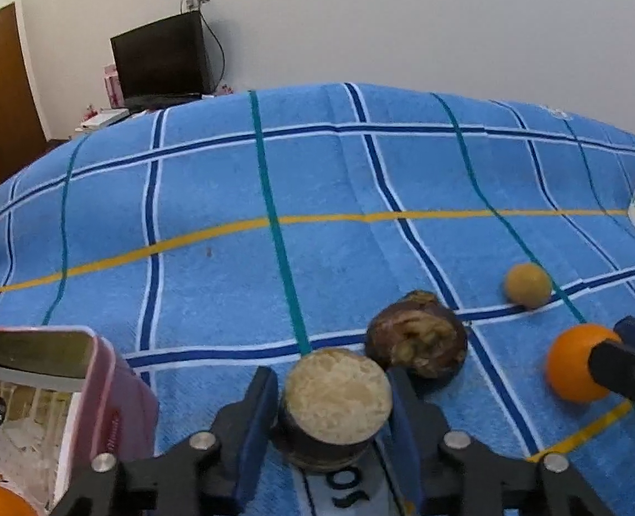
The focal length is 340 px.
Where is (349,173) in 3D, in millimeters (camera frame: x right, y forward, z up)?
(21, 226, 58)

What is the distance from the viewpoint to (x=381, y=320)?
0.134 meters

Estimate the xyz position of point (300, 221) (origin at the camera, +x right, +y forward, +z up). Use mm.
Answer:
(-10, 199, 21)

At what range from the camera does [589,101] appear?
768 millimetres

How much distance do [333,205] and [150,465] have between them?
17.5cm

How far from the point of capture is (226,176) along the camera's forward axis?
214 mm

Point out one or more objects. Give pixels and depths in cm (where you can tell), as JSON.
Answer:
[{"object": "small brown round fruit", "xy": [527, 285], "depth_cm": 15.4}, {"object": "pink tin box", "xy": [8, 411]}, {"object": "dark wrinkled fruit", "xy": [418, 342], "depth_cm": 12.2}]

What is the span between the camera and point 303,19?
112.1 cm

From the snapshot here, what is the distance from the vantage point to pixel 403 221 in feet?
0.672

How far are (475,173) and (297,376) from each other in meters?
0.217

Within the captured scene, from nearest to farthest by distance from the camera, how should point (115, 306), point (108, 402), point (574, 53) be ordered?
point (108, 402) < point (115, 306) < point (574, 53)

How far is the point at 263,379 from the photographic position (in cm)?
10.3

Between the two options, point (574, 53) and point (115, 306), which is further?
point (574, 53)

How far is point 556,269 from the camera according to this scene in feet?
0.588

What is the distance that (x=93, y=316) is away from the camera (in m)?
0.163

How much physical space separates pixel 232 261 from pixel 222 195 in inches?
1.96

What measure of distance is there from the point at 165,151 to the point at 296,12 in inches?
50.40

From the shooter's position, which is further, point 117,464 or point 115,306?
point 115,306
